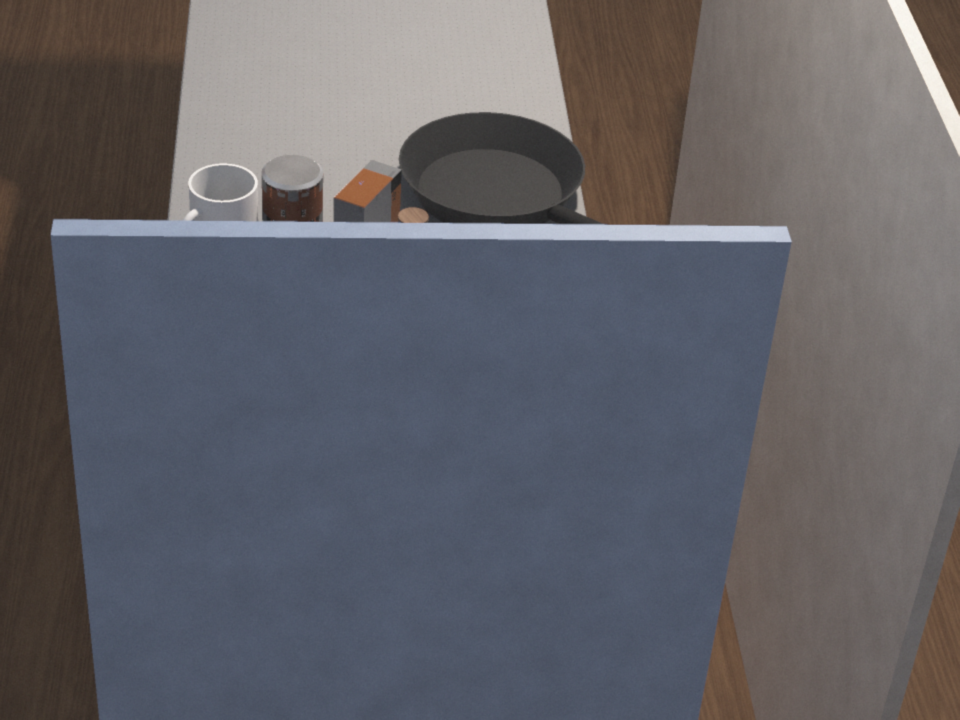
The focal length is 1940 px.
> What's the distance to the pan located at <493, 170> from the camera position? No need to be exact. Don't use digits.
Two hundred fifty-five centimetres
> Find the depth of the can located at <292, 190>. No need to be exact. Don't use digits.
Two hundred thirty-one centimetres
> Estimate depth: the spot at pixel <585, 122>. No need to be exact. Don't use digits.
Four hundred seventeen centimetres
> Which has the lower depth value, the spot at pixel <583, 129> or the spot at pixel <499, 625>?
The spot at pixel <499, 625>
